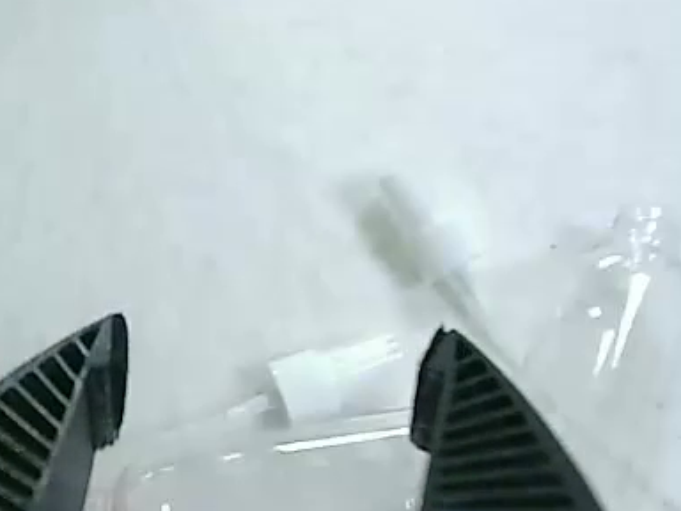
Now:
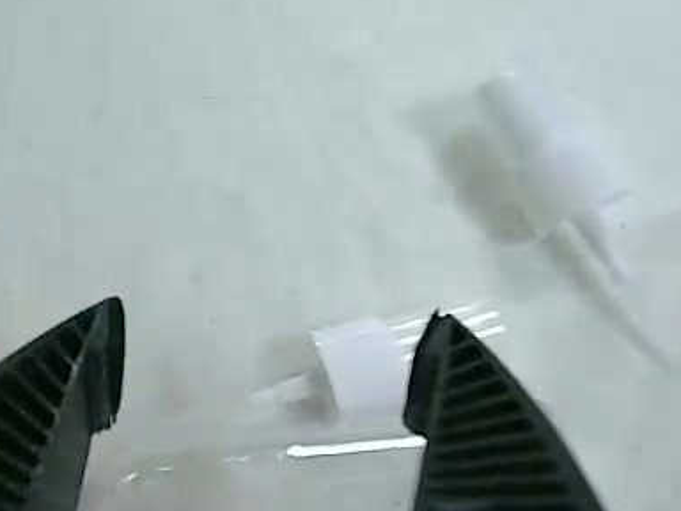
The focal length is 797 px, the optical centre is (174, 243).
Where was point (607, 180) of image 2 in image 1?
[473, 240]
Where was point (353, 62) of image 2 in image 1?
[292, 149]
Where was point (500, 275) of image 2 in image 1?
[401, 313]
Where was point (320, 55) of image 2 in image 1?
[266, 143]
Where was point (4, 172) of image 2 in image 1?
[30, 246]
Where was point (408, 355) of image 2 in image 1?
[338, 375]
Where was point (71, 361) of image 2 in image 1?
on the gripper
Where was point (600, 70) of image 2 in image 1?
[471, 151]
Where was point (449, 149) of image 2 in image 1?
[362, 220]
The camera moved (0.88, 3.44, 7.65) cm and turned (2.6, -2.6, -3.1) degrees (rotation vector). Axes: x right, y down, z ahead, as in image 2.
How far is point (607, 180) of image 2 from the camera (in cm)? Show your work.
In image 1: (473, 240)
Lens distortion: small
Corrected for the turn = (473, 240) rotated by (-2.6, 2.6, 3.1) degrees = (514, 294)
Parallax in y = 294 − 180 = 114 px
Pixels from centre = 294 − 243 = 51 px
Depth = (focal length × move down − pixels from centre × move ahead) ÷ parallax = (797 × 3.44 − 51 × 7.65) ÷ 114 = (2741.68 − 390.15) ÷ 114 = 2351.53 ÷ 114 = 20.6 cm
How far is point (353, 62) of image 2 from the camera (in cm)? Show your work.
In image 1: (292, 149)
Lens distortion: small
Corrected for the turn = (292, 149) rotated by (-2.6, 2.6, 3.1) degrees = (333, 192)
Parallax in y = 192 − 62 = 130 px
Pixels from centre = 192 − 243 = -51 px
Depth = (focal length × move down − pixels from centre × move ahead) ÷ parallax = (797 × 3.44 − (-51) × 7.65) ÷ 130 = (2741.68 − (-390.15)) ÷ 130 = 3131.83 ÷ 130 = 24.1 cm
